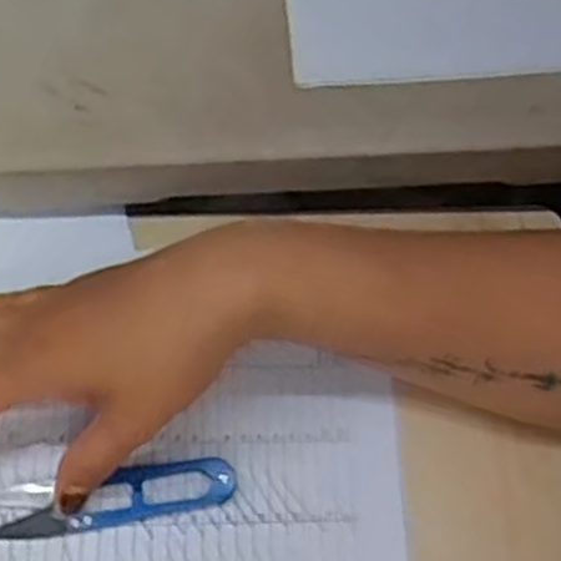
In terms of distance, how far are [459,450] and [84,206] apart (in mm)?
203

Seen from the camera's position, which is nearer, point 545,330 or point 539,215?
point 545,330

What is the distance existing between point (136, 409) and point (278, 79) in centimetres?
16.5

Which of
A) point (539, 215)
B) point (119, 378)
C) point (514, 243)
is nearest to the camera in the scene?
point (119, 378)

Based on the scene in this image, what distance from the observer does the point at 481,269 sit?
1.174ft

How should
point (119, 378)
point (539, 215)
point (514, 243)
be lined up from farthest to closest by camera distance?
point (539, 215) > point (514, 243) > point (119, 378)

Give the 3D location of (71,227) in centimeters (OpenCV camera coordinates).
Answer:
(-9.8, -2.5, 43.2)

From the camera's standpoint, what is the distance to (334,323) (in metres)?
0.35

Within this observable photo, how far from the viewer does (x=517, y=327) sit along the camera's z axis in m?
0.36

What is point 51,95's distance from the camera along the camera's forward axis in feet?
1.36

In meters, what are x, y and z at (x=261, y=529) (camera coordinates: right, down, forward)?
(-0.008, 0.103, 0.379)

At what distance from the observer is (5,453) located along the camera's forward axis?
382mm

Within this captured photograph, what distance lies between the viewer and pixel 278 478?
389mm

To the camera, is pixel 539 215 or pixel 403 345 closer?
pixel 403 345

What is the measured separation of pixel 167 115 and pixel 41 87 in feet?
0.20

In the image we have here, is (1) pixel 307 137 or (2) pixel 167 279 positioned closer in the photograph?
(2) pixel 167 279

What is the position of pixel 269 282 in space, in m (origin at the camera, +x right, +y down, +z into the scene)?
(-0.004, 0.001, 0.334)

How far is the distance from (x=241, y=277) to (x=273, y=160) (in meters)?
0.09

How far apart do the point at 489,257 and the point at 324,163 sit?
0.09 meters

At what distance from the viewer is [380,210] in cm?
44.5

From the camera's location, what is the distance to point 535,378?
0.36 metres

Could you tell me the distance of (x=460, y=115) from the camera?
1.337ft
